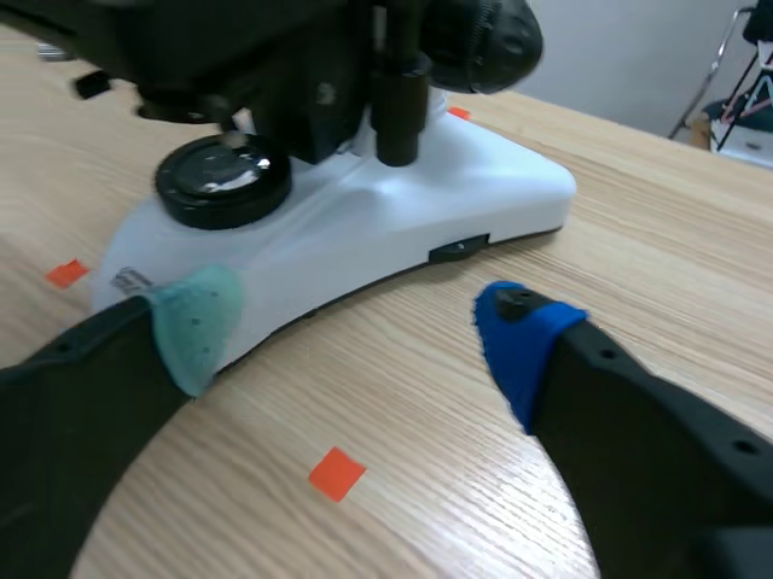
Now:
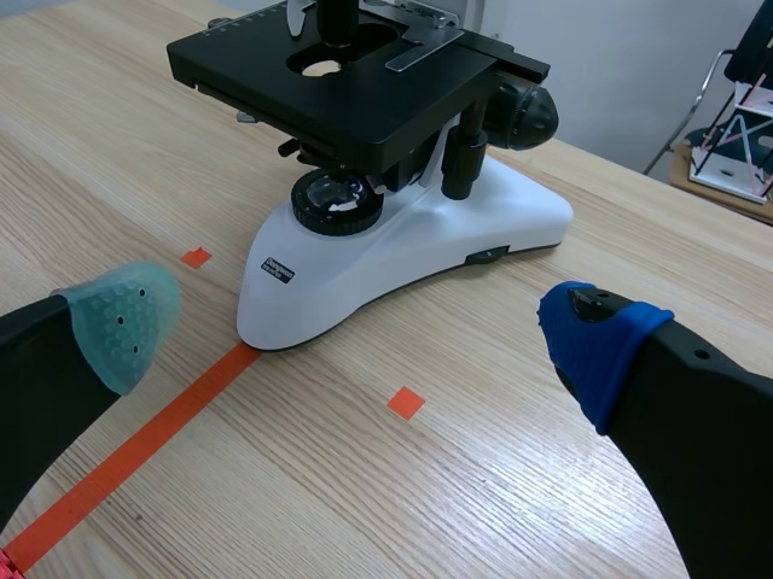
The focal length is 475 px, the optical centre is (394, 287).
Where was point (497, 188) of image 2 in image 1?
[468, 157]
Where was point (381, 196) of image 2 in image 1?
[284, 166]
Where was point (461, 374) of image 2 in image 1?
[422, 424]
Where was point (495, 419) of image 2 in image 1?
[472, 493]
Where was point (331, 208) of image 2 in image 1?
[210, 189]
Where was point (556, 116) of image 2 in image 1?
[539, 34]
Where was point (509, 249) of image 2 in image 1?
[489, 238]
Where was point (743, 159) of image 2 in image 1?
[770, 130]
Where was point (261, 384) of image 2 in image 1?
hidden
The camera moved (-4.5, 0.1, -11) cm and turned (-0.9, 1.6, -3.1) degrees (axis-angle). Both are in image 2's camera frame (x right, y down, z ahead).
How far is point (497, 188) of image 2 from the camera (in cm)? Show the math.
In image 1: (468, 157)
Lens distortion: small
Corrected for the turn = (468, 157) rotated by (0.9, -1.6, 3.1) degrees = (462, 153)
Parallax in x = 462 - 497 = -35 px
Pixels from centre = 462 - 394 = 68 px
Depth = (focal length * move right - pixels from centre * move ahead) / parallax = (475 * (-4.5) - 68 * (-11)) / (-35) = (-2137.5 - (-748)) / (-35) = -1389.5 / (-35) = 39.7 cm
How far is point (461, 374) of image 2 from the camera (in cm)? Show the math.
In image 1: (422, 424)
Lens distortion: small
Corrected for the turn = (422, 424) rotated by (0.9, -1.6, 3.1) degrees = (401, 417)
Parallax in x = 401 - 461 = -60 px
Pixels from centre = 401 - 394 = 7 px
Depth = (focal length * move right - pixels from centre * move ahead) / parallax = (475 * (-4.5) - 7 * (-11)) / (-60) = (-2137.5 - (-77)) / (-60) = -2060.5 / (-60) = 34.3 cm
